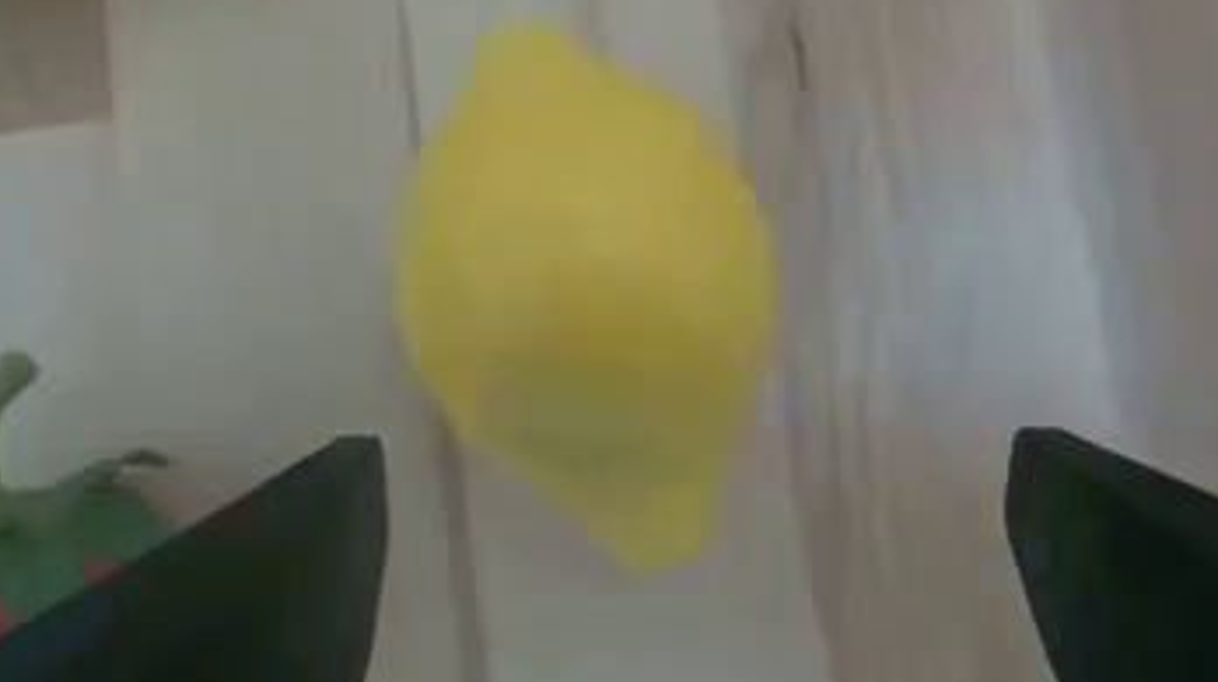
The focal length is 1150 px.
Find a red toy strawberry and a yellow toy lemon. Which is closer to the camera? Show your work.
Red toy strawberry: at (8, 550), depth ≈ 15.3 cm
Yellow toy lemon: at (582, 302), depth ≈ 12.2 cm
Comparison: 12.2 < 15.3
Closer: yellow toy lemon
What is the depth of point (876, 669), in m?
0.15
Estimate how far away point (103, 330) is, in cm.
15.9
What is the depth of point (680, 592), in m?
0.15
